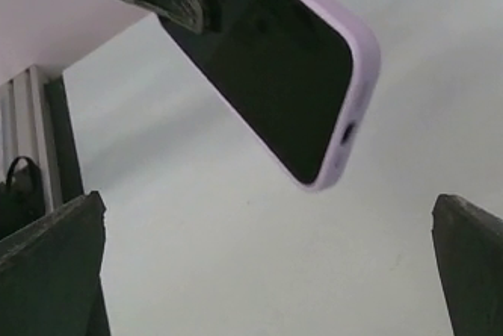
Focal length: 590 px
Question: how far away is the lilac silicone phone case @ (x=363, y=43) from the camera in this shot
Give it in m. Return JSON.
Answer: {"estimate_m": 0.197}

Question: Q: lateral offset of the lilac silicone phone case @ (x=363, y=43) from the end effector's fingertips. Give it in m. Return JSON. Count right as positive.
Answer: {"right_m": 0.031}

